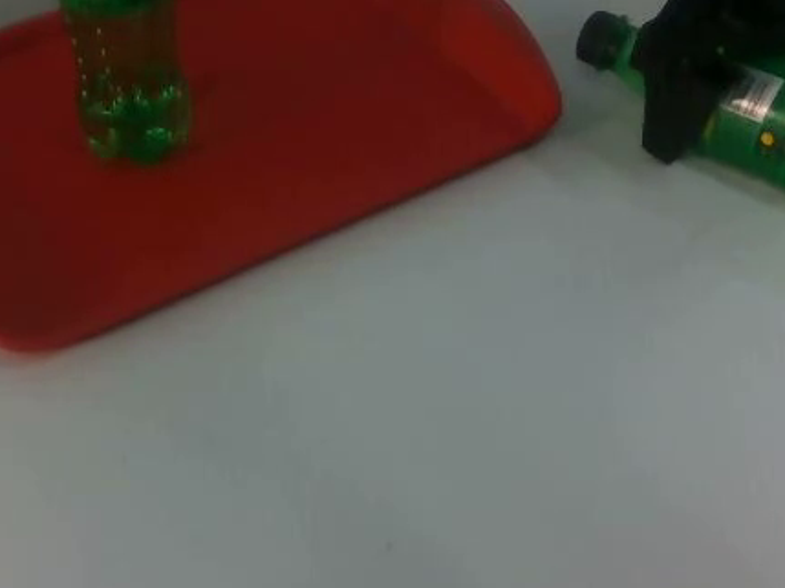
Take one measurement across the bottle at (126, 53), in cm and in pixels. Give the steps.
Physical size ~ 5.1 cm
Opposite edges: (76, 60), (176, 48)
Size in pixels = sqrt((176 - 76)**2 + (60 - 48)**2) = 101 px
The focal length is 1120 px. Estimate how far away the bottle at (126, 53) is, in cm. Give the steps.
Distance = focal length * physical size / size in pixels = 1120 * 5.1 / 101 = 56.6 cm
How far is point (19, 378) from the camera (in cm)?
52.0
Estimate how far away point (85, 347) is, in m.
0.532
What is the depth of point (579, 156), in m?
0.619
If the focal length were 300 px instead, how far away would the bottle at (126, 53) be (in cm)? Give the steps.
Distance = focal length * physical size / size in pixels = 300 * 5.1 / 101 = 15.1 cm
